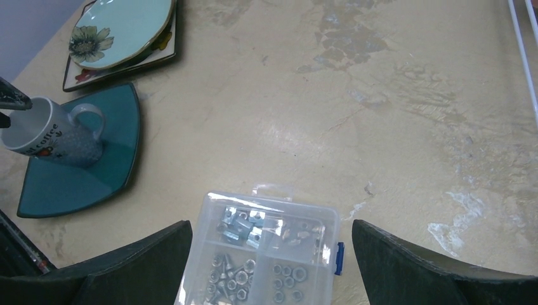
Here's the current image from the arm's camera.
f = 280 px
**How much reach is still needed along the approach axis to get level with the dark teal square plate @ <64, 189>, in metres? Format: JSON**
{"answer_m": 0.158}

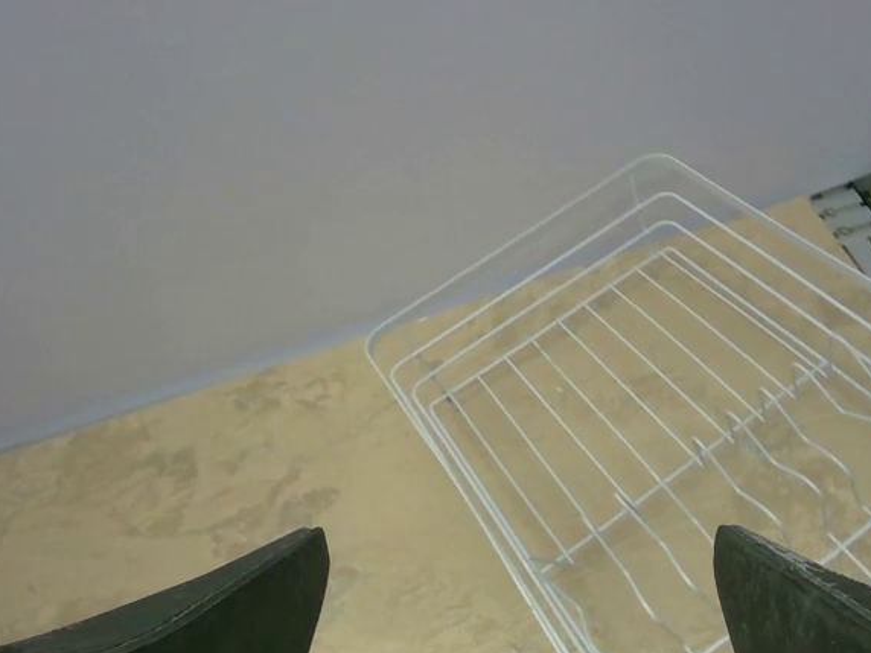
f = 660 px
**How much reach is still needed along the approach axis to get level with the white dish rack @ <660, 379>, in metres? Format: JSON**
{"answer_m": 0.334}

